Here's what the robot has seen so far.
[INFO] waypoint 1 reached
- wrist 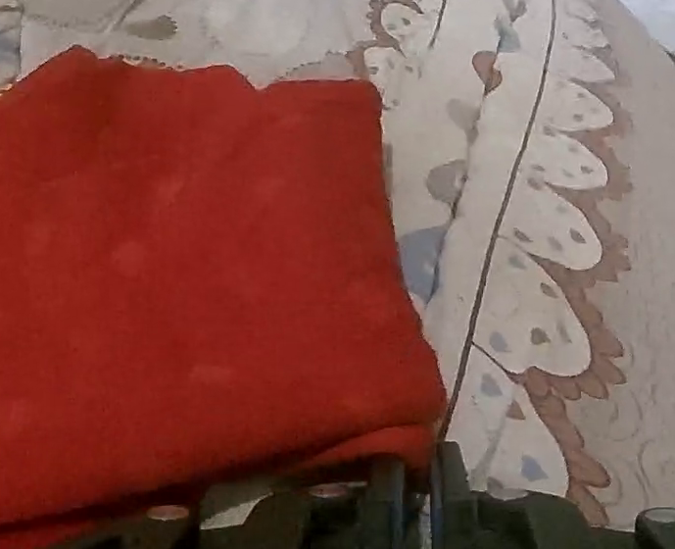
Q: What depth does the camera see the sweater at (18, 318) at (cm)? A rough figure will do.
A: approx. 14 cm
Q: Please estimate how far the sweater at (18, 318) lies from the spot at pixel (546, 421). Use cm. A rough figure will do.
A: approx. 12 cm
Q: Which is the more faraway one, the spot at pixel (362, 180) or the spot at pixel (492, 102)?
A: the spot at pixel (492, 102)
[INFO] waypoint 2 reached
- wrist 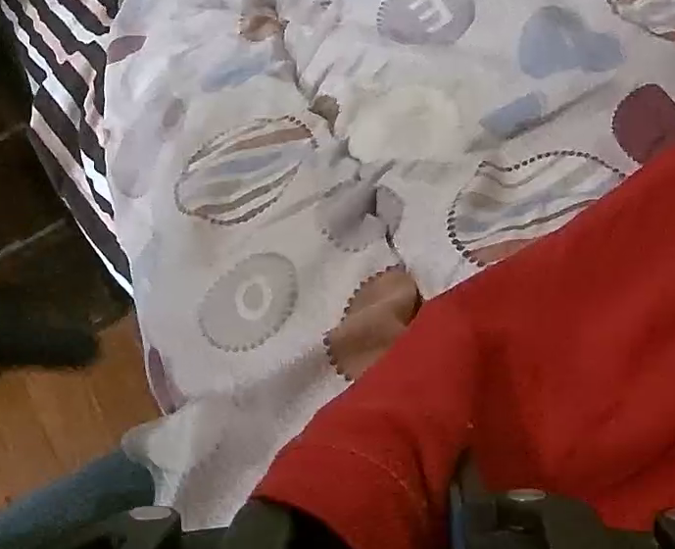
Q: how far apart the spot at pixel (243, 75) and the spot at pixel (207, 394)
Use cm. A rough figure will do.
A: approx. 23 cm
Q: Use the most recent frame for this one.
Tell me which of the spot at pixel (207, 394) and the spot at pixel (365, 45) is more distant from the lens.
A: the spot at pixel (365, 45)
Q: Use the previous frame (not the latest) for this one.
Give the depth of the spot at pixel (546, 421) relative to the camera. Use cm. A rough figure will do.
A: approx. 15 cm
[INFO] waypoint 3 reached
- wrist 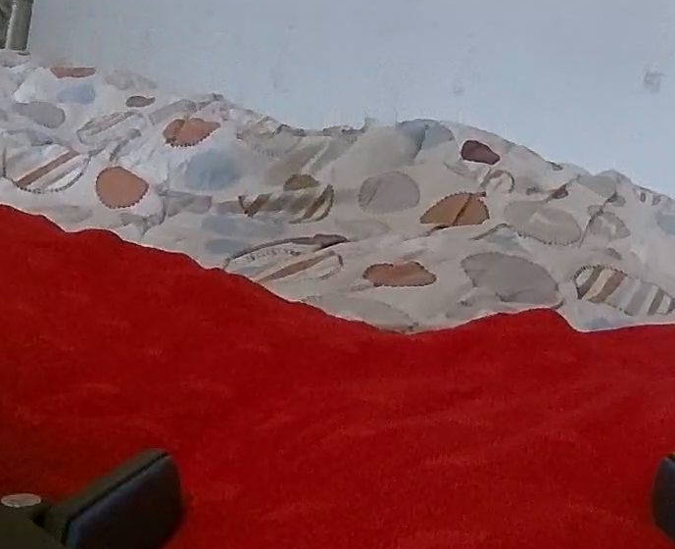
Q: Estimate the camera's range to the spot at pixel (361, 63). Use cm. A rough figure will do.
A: approx. 154 cm
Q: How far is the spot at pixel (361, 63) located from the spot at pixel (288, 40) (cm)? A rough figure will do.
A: approx. 19 cm
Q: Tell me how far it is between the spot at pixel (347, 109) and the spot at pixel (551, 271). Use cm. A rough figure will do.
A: approx. 113 cm
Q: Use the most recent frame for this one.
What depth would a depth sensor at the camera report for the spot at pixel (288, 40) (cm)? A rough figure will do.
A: approx. 159 cm
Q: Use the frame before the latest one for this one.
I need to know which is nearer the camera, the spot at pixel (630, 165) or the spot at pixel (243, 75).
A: the spot at pixel (630, 165)
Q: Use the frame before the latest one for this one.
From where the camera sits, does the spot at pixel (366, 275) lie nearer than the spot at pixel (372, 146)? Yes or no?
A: yes
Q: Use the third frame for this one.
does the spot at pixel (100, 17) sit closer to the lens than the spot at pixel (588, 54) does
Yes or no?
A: no
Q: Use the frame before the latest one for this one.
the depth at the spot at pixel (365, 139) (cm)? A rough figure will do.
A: approx. 36 cm
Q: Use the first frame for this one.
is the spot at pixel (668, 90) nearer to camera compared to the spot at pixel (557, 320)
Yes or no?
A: no
